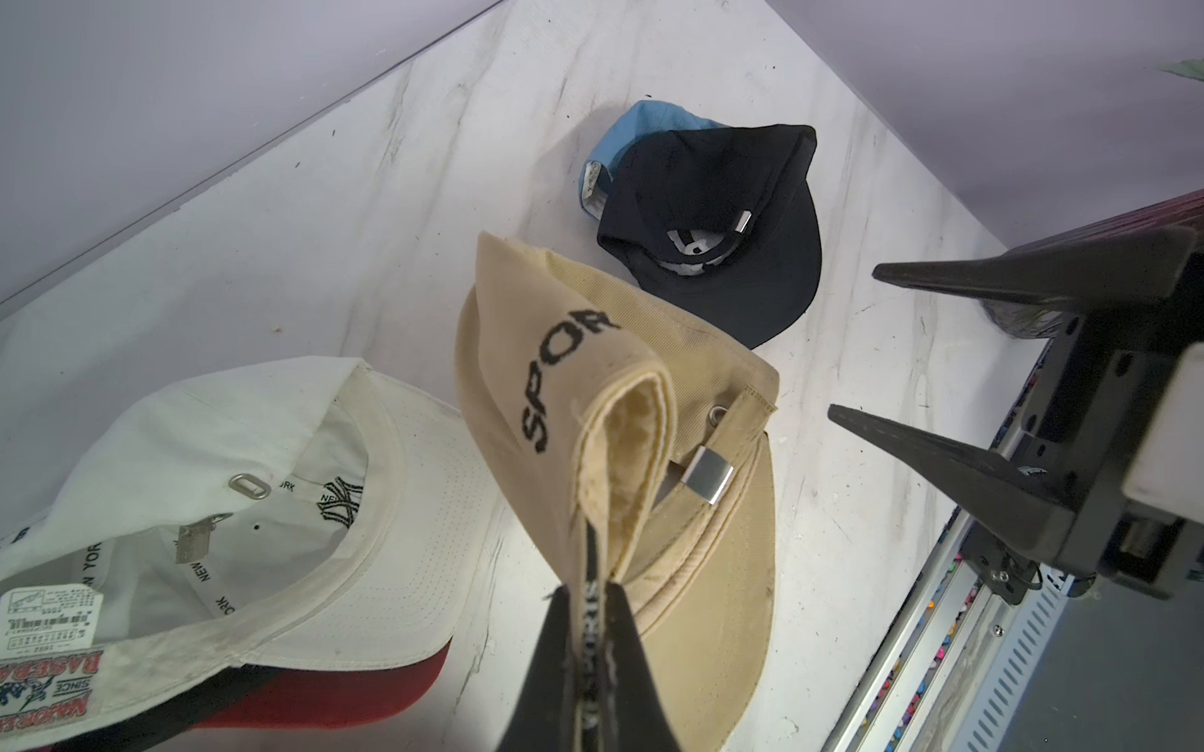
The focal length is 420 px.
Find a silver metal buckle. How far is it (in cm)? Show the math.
Location: (710, 477)
Opposite edges: (697, 494), (720, 455)
Size in the image = √((720 - 697)² + (494 - 455)²) = 45 px
True size ≈ 2.1 cm
Depth = focal length × true size / size in the image = 420 × 2.1 / 45 = 19.6 cm
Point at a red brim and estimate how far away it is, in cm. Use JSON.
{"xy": [339, 697], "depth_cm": 24.4}
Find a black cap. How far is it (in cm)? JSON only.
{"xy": [716, 214], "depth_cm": 42.9}
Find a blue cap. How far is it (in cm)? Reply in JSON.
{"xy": [651, 123], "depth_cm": 42.7}
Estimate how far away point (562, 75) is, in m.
0.464
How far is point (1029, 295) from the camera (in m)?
0.148
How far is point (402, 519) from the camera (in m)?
0.317
